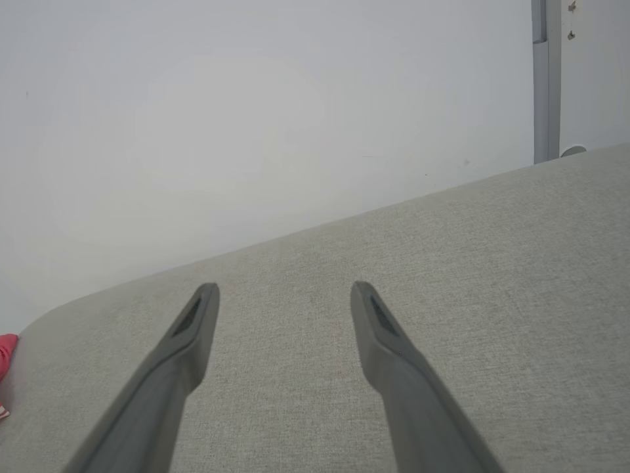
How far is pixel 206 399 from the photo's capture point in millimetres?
255

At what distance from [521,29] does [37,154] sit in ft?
2.742

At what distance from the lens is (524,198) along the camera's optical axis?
1.175 ft

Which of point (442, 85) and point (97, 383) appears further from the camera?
point (442, 85)

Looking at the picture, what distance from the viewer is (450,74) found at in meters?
0.512

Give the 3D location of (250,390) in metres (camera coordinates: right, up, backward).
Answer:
(-0.052, -0.124, -0.249)

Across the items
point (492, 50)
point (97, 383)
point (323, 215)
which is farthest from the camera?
point (323, 215)

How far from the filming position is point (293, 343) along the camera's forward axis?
0.908ft

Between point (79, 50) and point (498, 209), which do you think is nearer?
point (498, 209)

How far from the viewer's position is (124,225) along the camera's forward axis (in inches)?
25.84

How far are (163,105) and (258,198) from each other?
8.81 inches

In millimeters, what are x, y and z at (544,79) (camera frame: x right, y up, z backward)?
(366, 250, -569)

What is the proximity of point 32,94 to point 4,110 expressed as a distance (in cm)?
7.8

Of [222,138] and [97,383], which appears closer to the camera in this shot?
[97,383]

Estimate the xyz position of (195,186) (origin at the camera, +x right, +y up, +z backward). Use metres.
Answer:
(-0.229, 0.096, -0.608)

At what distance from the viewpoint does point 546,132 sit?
23.87 inches

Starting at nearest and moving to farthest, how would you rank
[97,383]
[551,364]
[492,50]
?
[551,364]
[97,383]
[492,50]

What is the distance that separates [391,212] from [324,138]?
0.203 meters

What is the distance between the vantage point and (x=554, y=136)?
0.611 meters

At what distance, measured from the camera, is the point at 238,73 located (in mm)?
513

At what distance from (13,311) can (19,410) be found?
0.731m

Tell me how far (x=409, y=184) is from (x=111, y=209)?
59.0 centimetres

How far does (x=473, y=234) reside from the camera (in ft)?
1.074
